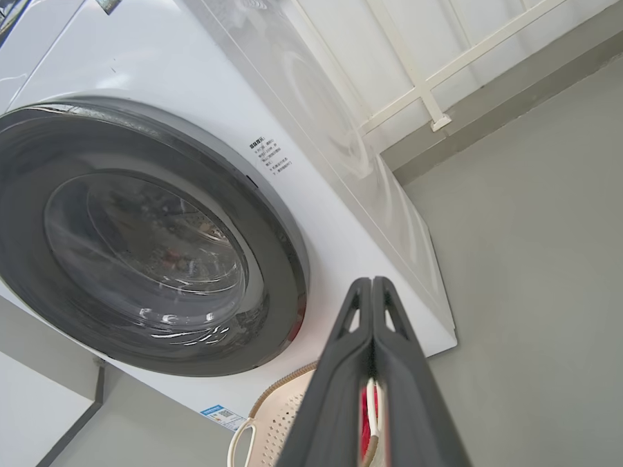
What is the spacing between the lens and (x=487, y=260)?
0.742 m

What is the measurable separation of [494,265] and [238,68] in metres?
0.633

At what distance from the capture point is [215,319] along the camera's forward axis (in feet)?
2.050

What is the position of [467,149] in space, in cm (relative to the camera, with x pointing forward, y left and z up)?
(121.0, -57.1, 31.2)

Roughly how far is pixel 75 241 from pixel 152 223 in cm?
15.3

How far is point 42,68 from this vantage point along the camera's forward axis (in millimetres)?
436

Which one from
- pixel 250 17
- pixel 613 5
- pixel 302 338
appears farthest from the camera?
pixel 613 5

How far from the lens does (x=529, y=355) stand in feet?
1.680

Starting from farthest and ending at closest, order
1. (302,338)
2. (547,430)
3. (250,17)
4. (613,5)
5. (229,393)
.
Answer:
(613,5) → (229,393) → (302,338) → (250,17) → (547,430)

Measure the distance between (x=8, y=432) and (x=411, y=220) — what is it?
7.171ft

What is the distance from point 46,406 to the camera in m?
1.766

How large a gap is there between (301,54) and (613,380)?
773mm

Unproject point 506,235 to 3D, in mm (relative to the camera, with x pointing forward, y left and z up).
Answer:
(759, -466, -2)

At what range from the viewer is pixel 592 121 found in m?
0.849

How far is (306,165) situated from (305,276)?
16.0cm

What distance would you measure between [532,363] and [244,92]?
585 millimetres

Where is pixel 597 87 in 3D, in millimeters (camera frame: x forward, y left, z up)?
(945, -872, 457)

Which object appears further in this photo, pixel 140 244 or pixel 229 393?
pixel 229 393

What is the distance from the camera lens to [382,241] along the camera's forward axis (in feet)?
1.731

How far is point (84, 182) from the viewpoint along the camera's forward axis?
50.6cm

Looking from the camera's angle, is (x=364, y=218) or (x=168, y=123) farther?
(x=364, y=218)

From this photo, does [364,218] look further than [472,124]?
No

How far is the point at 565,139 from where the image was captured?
86.9cm
